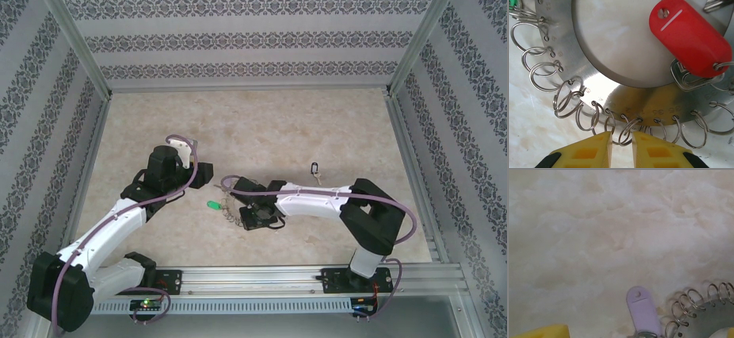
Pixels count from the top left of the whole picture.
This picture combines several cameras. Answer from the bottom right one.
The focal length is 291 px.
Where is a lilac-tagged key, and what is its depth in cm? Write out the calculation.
Location: (640, 308)
Endpoints: (635, 286), (649, 331)
Size in the image = sqrt((649 - 635)^2 + (331 - 286)^2) = 47 px
True size ≈ 4.1 cm
Distance = focal length * true size / size in the image = 291 * 4.1 / 47 = 25.4 cm
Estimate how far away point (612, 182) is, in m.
0.312
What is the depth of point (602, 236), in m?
0.281
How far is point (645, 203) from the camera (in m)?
0.314
